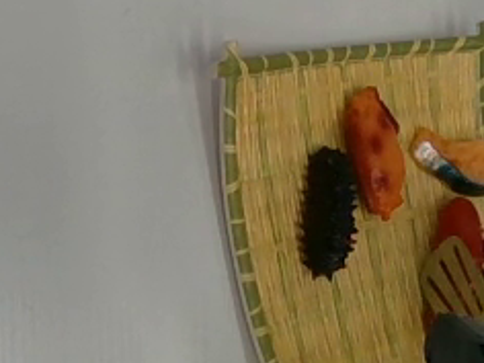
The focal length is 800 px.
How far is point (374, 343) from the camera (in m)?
0.474
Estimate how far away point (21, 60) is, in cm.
38.2
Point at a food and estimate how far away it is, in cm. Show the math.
Position in the image: (370, 126)
Edge pixels: (365, 89), (385, 217)
Size in pixels = √((385 - 365)² + (217 - 89)²) = 130 px
Physical size ≈ 7.5 cm
Depth = focal length · physical size / size in pixels = 800 · 7.5 / 130 = 46.2 cm
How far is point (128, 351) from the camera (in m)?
0.401
